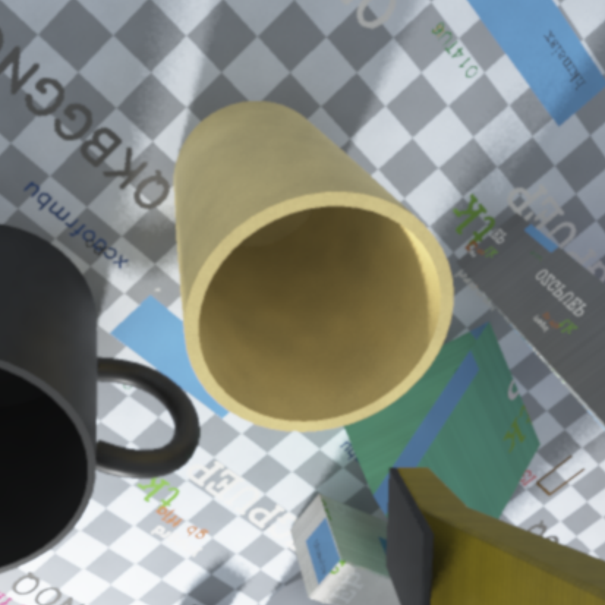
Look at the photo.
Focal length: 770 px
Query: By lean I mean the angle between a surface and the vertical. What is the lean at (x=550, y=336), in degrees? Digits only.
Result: 0
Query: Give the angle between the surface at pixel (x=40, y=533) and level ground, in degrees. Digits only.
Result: 90
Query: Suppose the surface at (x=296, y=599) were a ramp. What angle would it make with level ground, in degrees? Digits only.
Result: 84
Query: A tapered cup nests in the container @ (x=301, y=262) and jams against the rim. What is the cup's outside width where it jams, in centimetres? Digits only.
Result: 7
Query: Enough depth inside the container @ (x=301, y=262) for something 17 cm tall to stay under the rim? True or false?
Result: false
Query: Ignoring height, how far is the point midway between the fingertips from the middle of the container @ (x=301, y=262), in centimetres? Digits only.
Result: 4
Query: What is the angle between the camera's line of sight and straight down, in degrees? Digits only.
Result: 32
